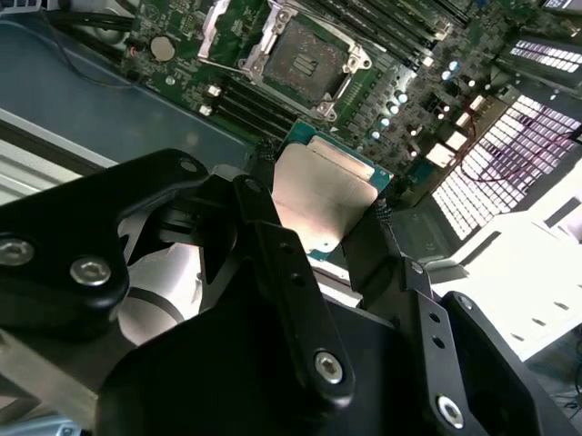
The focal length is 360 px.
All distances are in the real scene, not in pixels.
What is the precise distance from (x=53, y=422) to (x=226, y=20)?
35.4 cm

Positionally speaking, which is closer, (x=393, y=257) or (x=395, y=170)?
(x=393, y=257)

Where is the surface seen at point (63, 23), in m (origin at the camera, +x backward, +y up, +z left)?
(-0.309, 0.168, 0.196)

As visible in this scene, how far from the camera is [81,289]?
5.9 centimetres

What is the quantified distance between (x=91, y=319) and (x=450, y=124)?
0.35 m

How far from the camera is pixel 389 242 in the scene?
5.12 inches

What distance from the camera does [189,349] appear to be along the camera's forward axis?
62mm

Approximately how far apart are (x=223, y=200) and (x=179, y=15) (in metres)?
0.26

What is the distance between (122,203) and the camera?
8.1 cm

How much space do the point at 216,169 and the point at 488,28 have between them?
303 mm

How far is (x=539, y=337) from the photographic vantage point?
0.55 m

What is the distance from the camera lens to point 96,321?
0.06 metres

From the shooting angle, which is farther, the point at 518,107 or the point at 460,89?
the point at 460,89

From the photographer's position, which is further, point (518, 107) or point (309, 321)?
point (518, 107)

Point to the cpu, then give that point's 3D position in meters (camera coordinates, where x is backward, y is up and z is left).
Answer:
(320, 194), at (-0.143, 0.009, -0.012)

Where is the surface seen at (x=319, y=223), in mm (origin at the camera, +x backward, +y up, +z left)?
(-149, -3, -12)

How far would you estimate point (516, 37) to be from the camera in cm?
30.1

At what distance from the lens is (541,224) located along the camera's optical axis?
0.43 metres
